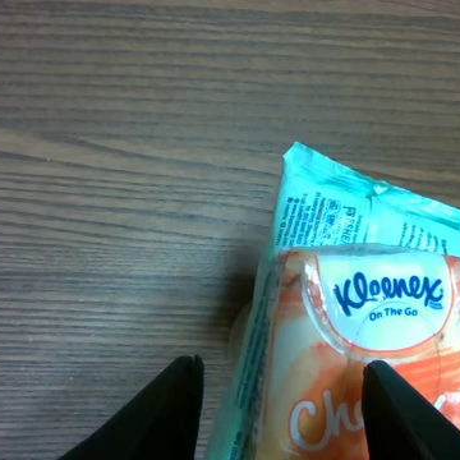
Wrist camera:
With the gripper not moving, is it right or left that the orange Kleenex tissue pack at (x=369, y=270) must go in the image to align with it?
Left
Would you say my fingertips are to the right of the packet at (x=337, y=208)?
Nope
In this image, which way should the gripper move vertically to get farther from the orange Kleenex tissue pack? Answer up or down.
Down
